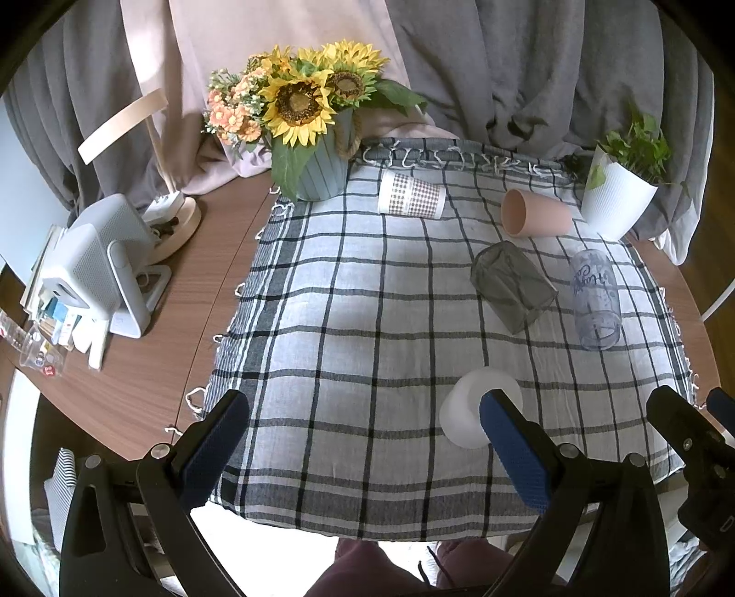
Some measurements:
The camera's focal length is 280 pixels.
<question>Let me know the depth of the checked cloth at column 348, row 321. (in centimeters)</question>
<answer>Its depth is about 32.2 centimetres.</answer>
<question>Let me know the depth of the sunflower pot at column 321, row 169. (in centimeters)</question>
<answer>Its depth is about 40.2 centimetres.</answer>
<question>Let me know the depth of the pink cup at column 535, row 213. (in centimeters)</question>
<answer>Its depth is about 33.1 centimetres.</answer>
<question>Let me know the depth of the white dotted cup at column 410, row 195. (in centimeters)</question>
<answer>Its depth is about 37.3 centimetres.</answer>
<question>Let me know the depth of the surface at column 245, row 327. (in centimeters)</question>
<answer>Its depth is about 32.8 centimetres.</answer>
